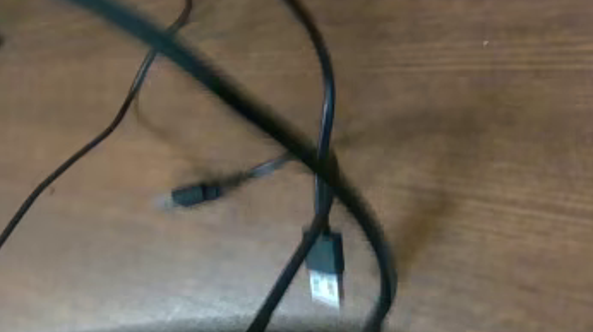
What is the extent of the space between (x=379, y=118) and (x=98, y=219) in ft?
0.647

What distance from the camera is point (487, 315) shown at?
0.184 metres

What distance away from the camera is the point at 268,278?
244mm

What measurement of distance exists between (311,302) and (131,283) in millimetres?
126

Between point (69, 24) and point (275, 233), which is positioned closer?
point (275, 233)

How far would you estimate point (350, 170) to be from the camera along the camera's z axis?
22.7 centimetres

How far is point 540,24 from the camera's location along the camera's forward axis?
19.0cm

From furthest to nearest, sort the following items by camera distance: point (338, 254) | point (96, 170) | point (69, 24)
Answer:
1. point (69, 24)
2. point (96, 170)
3. point (338, 254)

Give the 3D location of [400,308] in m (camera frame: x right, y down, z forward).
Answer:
(0.038, 0.053, 0.204)

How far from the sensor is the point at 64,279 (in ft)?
1.152

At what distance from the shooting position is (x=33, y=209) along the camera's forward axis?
388 millimetres

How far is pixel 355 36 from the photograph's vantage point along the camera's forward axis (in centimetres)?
23.5

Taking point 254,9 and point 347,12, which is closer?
point 347,12

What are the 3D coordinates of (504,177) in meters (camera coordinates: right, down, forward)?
(0.069, 0.004, 0.189)

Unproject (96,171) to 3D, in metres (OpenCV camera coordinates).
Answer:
(-0.125, 0.004, 0.342)

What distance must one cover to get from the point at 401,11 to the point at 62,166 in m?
0.255

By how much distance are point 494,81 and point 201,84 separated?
151mm

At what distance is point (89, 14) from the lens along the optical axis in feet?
1.226

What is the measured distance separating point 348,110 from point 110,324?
0.626 feet

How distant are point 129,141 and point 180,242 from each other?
0.078 metres

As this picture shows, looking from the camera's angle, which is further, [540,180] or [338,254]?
[338,254]

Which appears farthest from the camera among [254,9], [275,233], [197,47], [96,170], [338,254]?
[96,170]

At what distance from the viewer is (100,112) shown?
0.348 meters
